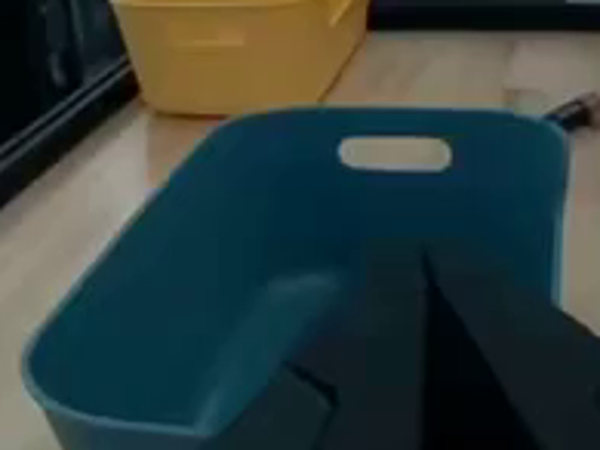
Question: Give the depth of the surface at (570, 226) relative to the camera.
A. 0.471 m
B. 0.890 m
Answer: A. 0.471 m

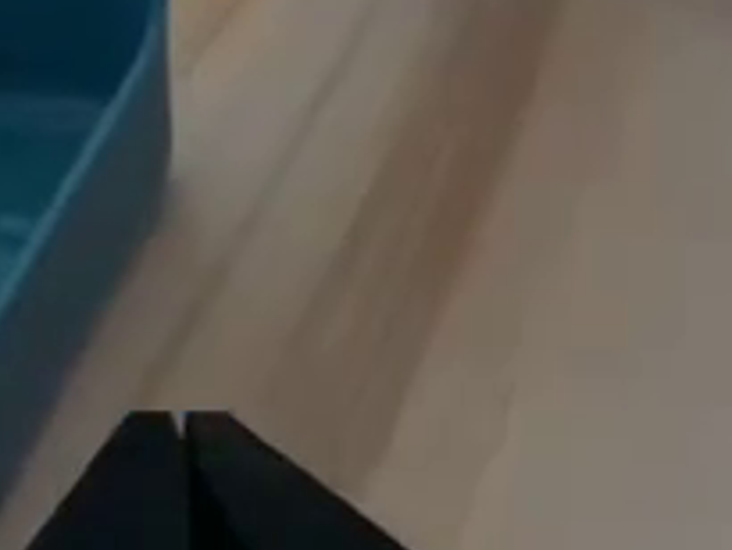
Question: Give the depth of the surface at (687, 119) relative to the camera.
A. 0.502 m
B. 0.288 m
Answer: B. 0.288 m

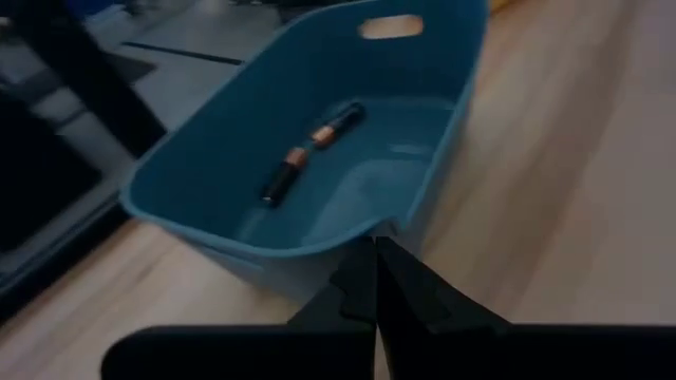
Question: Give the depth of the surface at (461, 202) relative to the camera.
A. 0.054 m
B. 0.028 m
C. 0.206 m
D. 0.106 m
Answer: C. 0.206 m

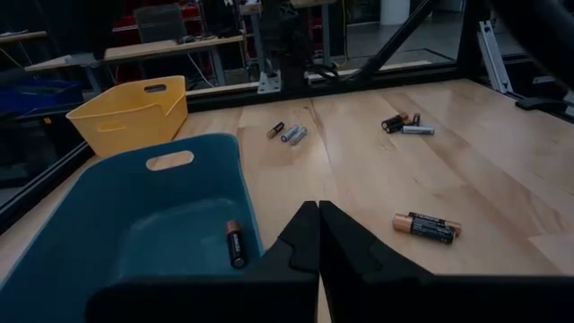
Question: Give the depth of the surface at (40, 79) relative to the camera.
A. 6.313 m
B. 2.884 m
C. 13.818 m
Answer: B. 2.884 m

